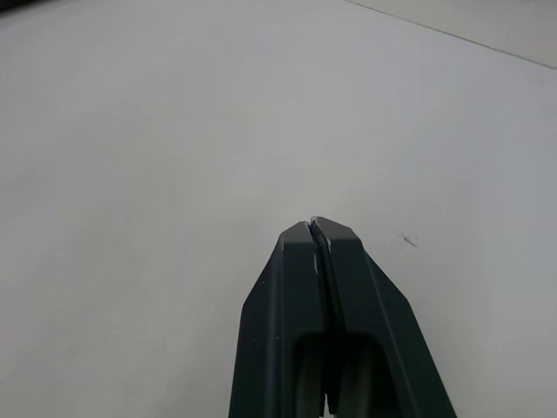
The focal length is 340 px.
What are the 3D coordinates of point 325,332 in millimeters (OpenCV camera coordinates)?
(8, 22, 59)

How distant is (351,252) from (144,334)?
0.06m

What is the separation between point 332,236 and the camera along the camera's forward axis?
0.246 feet

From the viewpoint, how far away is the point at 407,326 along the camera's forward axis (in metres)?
0.06

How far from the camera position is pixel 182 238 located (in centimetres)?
11.2

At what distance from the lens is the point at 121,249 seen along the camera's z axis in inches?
4.33

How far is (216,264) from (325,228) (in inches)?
1.50

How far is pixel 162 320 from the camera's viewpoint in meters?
0.09

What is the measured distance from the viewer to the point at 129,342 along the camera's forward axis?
0.09m

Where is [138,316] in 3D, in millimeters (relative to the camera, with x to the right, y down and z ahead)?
(-39, 31, 95)

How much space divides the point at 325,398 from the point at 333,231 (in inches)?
1.41

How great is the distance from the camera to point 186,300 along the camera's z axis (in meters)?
0.10

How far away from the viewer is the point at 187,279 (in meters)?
0.10

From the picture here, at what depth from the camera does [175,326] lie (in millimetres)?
91

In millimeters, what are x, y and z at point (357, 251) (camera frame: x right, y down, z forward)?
(16, 9, 71)
